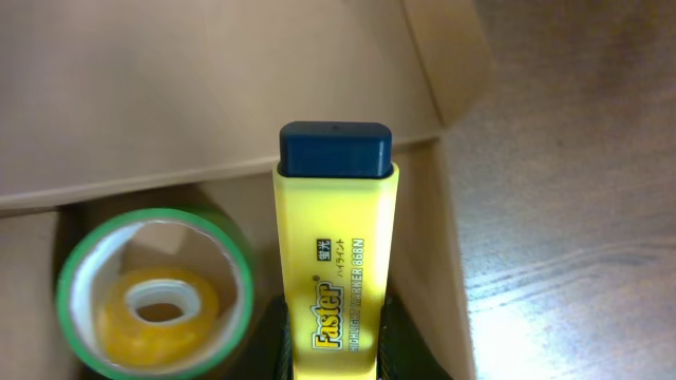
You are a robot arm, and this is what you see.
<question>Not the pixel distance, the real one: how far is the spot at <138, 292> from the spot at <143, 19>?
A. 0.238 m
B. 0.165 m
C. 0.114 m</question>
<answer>B</answer>
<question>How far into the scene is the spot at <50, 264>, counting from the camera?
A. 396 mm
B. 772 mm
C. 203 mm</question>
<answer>C</answer>
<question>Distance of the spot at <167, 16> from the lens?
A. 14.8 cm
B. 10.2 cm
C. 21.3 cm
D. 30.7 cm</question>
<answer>C</answer>
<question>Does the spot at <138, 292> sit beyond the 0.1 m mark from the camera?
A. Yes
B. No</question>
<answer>A</answer>
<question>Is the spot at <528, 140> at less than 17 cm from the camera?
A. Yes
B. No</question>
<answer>B</answer>
